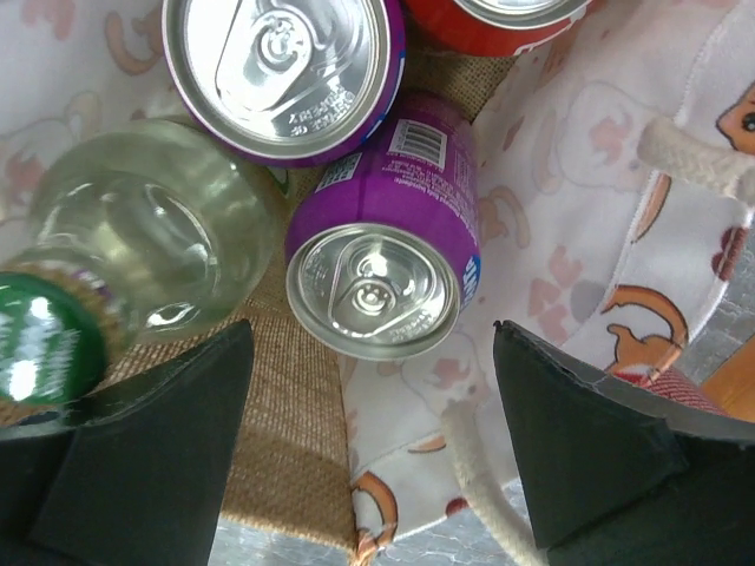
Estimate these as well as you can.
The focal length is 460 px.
- By how much should the gripper move forward to bring its tips level with the purple can @ (383, 242) in centimeters? Digits only.
= 1.0
- What is the remaining forward travel for the fingers to reach the red can @ (493, 28) in centimeters? Digits only.
= 4.7
- What's the sideways correction so the jaws line up with the red can @ (493, 28) in centimeters? Digits only. Use signs: + is right.
= 3.3
- Is the closest approach of the TCP's axis to the purple can @ (383, 242) within 1 cm?
= No.
